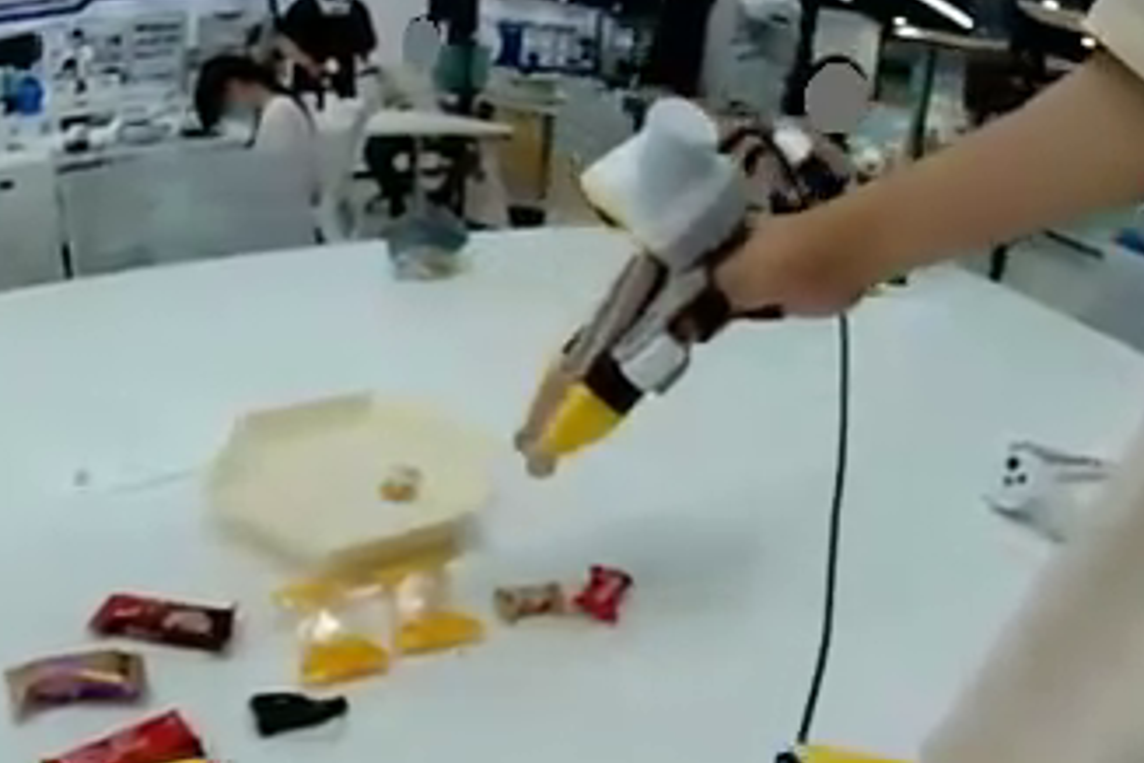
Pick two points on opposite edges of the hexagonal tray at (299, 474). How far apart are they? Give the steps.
True span ≈ 20.3 cm
Opposite edges: (211, 484), (488, 484)
Span in pixels = 488 − 211 = 277 px
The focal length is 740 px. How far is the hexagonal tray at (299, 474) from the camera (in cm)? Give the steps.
Distance from the camera = focal length × true span / span in pixels = 740 × 20.3 / 277 = 54.2 cm
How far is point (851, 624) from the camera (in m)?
0.451
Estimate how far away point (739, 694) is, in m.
0.397
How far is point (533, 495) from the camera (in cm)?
57.3
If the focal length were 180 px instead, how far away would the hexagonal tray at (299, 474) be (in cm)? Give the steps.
Distance from the camera = focal length × true span / span in pixels = 180 × 20.3 / 277 = 13.2 cm
